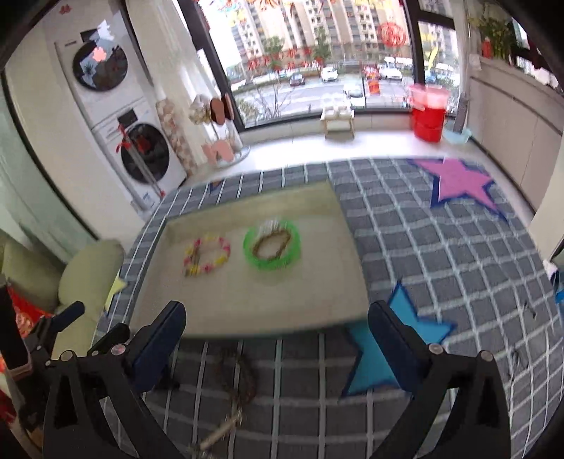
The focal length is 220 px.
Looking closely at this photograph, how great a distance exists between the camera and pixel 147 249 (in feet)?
1.211

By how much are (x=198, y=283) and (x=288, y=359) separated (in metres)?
0.157

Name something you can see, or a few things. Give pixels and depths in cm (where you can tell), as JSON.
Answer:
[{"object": "blue star", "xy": [374, 359], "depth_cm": 16.7}, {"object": "brown cord necklace", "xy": [243, 374]}, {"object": "green bangle", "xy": [272, 246]}, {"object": "beige tray", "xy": [247, 311], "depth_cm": 23.5}, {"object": "pink star", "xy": [458, 182]}]

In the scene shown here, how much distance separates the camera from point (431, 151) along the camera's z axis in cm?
122.8

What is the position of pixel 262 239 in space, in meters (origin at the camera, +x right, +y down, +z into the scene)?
(-0.019, -0.002, 0.293)

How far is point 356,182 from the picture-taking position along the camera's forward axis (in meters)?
0.336

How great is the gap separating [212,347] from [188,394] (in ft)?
0.215

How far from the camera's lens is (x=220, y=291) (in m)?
0.262

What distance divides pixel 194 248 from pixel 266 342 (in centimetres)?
18.0

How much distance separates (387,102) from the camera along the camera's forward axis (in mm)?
1452

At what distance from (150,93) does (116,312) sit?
1856 mm

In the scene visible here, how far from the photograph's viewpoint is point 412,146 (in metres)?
1.324

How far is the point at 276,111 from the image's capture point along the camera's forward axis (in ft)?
5.770

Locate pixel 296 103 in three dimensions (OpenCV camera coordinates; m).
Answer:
(0.186, -1.241, 1.679)

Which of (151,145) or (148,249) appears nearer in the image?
(148,249)

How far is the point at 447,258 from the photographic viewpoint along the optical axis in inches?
8.05

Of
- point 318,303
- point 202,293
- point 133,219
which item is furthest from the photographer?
point 133,219

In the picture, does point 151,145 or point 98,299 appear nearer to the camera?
point 98,299
